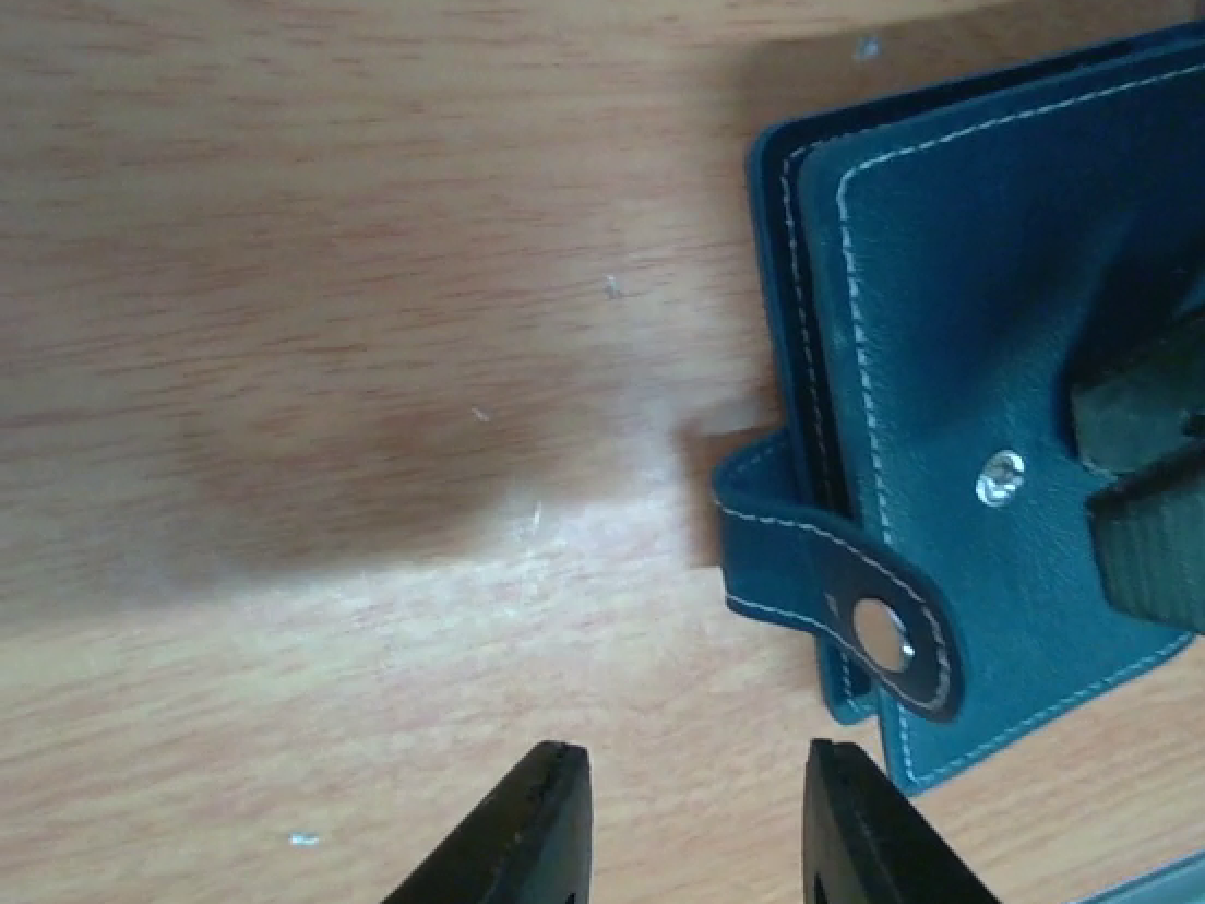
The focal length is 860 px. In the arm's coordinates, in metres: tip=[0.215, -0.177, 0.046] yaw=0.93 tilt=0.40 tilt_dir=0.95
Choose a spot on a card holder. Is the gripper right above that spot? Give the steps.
Card holder: at (972, 239)
Going straight down, the gripper lands at: (595, 603)
Offset right in the image ≈ 0.044 m
Offset up in the image ≈ 0.054 m
Image right, in the arm's axes = (cos(yaw), sin(yaw)) = (cos(0.93), sin(0.93)) = (0.598, 0.802)
Image up, in the arm's axes = (-sin(yaw), cos(yaw)) = (-0.802, 0.598)
Move = offset right × image right + offset up × image up = 0.044 × (0.598, 0.802) + 0.054 × (-0.802, 0.598) = (-0.017, 0.068) m
New position = tip + move = (0.215, -0.177) + (-0.017, 0.068) = (0.198, -0.109) m
Length of the move = √((-0.017)² + 0.068²) = 0.070 m
Lined up (within 0.02 m)? 0.070 ≥ 0.02, so no
